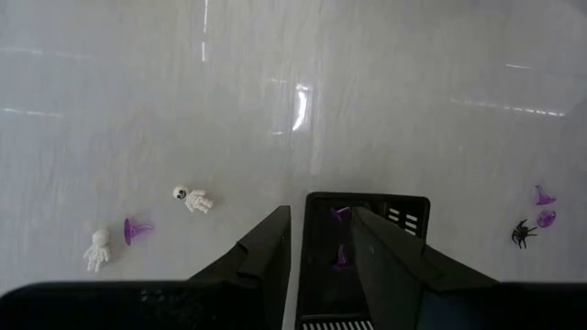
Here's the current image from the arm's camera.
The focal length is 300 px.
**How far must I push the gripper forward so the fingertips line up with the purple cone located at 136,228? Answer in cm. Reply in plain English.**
Counting only the direction the gripper points, the purple cone located at 136,228 is ahead of the jaw tips by 13.1 cm.

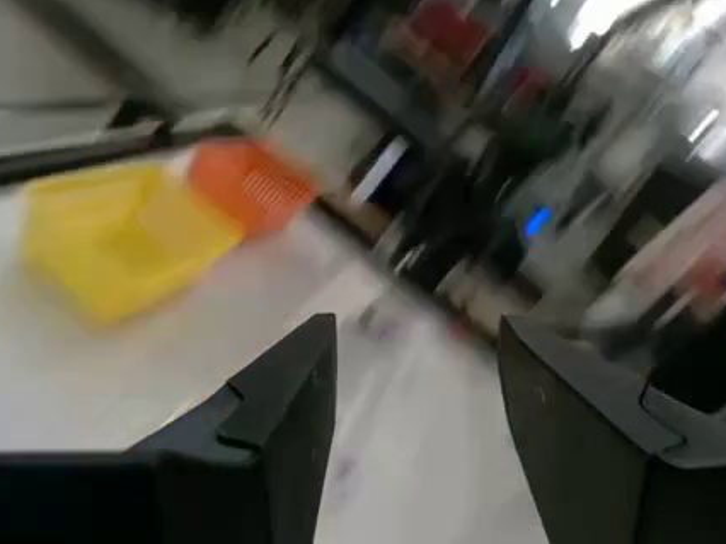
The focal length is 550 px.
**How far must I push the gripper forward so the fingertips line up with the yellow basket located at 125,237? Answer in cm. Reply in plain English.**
Counting only the direction the gripper points, the yellow basket located at 125,237 is ahead of the jaw tips by 36.3 cm.

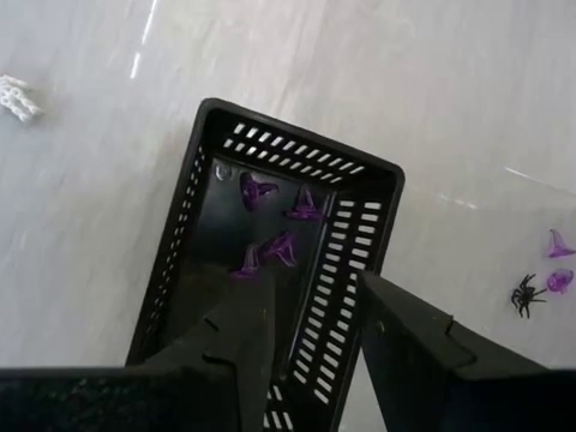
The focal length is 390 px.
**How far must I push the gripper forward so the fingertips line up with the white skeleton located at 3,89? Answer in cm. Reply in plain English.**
Counting only the direction the gripper points, the white skeleton located at 3,89 is ahead of the jaw tips by 10.2 cm.

